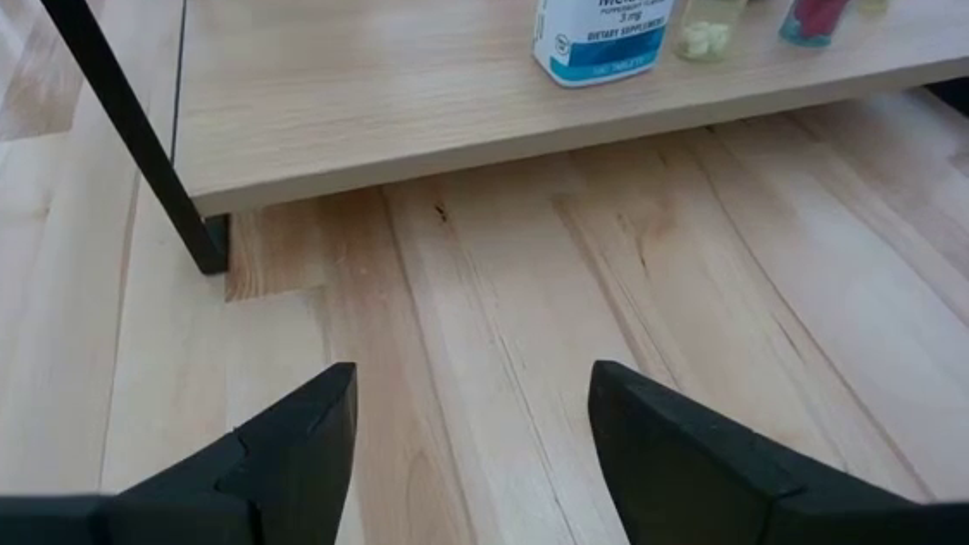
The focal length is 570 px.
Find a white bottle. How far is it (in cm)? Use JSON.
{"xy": [602, 14], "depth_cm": 21.7}
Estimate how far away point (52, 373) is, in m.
0.223
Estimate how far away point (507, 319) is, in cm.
23.2
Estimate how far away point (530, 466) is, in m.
0.195
